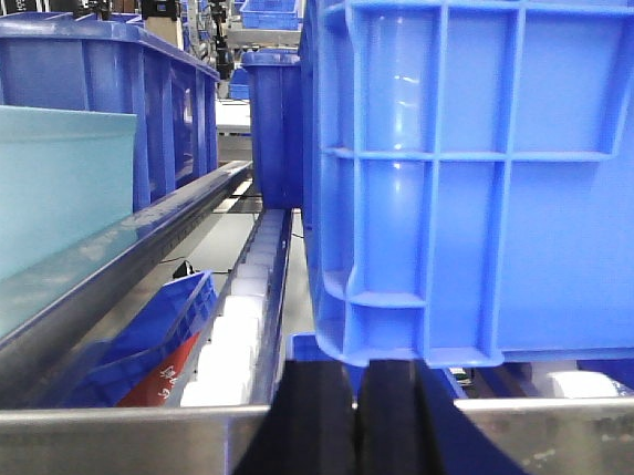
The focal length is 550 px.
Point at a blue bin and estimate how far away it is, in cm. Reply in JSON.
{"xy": [274, 69], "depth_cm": 57.6}
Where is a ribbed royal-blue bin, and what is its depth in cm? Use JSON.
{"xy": [510, 183], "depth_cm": 21.8}
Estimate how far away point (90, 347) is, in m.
0.31
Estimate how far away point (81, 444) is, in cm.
17.1
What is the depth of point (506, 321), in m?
0.24
